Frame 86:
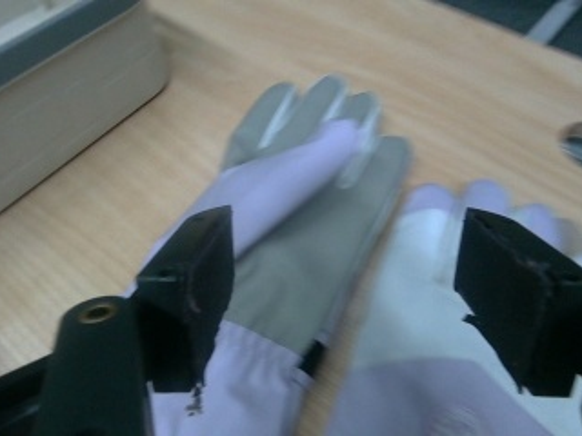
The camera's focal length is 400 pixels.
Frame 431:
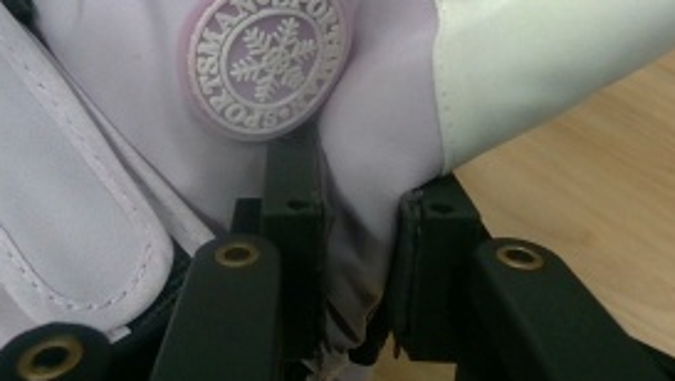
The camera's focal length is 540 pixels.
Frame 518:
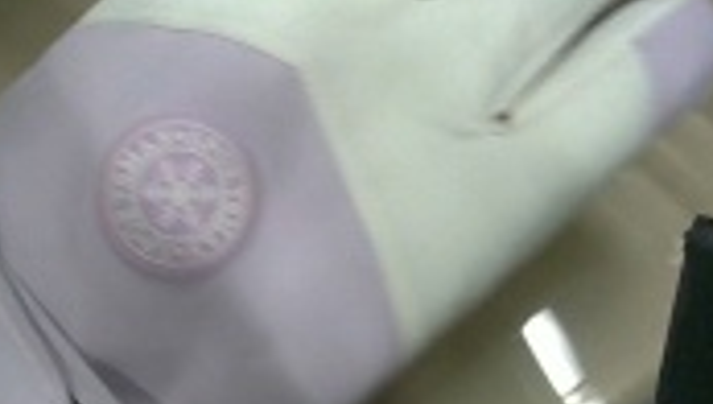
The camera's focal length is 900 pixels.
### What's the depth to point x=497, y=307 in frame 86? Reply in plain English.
The camera is separated from point x=497, y=307 in frame 86 by 81 mm.

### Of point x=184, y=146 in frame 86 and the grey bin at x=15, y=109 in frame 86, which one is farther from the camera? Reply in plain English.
Comparing how far the grey bin at x=15, y=109 in frame 86 and point x=184, y=146 in frame 86 are from the camera, the farther is point x=184, y=146 in frame 86.

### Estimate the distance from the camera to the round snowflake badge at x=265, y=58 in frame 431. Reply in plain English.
The depth at the round snowflake badge at x=265, y=58 in frame 431 is 75 mm.

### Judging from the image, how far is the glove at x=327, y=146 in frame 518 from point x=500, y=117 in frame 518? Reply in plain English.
The distance from the glove at x=327, y=146 in frame 518 to point x=500, y=117 in frame 518 is 34 mm.

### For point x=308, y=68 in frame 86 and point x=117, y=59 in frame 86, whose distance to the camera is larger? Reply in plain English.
Between point x=308, y=68 in frame 86 and point x=117, y=59 in frame 86, the one lying at greater depth is point x=308, y=68 in frame 86.

